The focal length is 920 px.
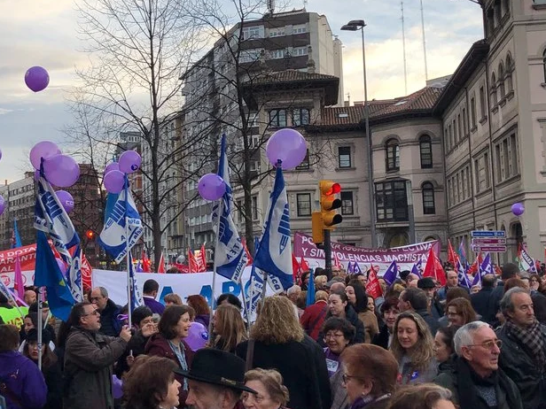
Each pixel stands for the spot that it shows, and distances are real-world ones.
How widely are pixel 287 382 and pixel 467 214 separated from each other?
5183 cm

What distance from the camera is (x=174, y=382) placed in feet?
17.6

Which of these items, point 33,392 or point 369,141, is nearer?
point 33,392

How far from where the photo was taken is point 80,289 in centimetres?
1085

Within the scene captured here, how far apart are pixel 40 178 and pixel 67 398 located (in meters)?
3.31

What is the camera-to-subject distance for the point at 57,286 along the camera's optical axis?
31.4 feet

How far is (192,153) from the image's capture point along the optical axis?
24.3m

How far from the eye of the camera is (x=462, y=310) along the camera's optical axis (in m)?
7.74

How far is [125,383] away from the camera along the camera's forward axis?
17.3 ft

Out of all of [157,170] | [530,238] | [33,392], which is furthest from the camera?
[530,238]

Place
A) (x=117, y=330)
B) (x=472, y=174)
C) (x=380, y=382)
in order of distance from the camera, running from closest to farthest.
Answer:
(x=380, y=382) < (x=117, y=330) < (x=472, y=174)

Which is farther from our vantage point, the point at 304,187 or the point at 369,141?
the point at 304,187

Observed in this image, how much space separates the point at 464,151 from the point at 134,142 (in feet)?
105

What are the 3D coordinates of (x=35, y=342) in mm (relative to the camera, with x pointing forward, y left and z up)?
(10712, 2809, -1631)

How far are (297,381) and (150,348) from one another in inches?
77.9

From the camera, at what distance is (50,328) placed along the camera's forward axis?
446 inches

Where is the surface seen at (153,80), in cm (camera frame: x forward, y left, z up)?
(2316, 301, 315)

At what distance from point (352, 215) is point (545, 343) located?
6000 centimetres

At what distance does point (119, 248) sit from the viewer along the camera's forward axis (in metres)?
11.8

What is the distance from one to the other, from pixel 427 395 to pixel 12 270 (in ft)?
49.6

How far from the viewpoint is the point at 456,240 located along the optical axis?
63.1 metres

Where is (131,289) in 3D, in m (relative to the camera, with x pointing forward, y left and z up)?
(10.76, 1.66, -1.00)

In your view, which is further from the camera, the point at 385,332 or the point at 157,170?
the point at 157,170
